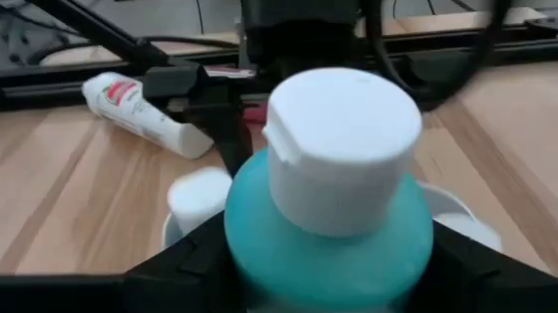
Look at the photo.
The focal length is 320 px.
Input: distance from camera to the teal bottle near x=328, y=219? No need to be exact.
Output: 6cm.
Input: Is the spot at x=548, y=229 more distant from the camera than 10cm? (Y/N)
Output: Y.
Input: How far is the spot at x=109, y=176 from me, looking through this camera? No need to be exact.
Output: 29cm.
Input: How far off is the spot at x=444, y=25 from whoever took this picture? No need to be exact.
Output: 48cm.
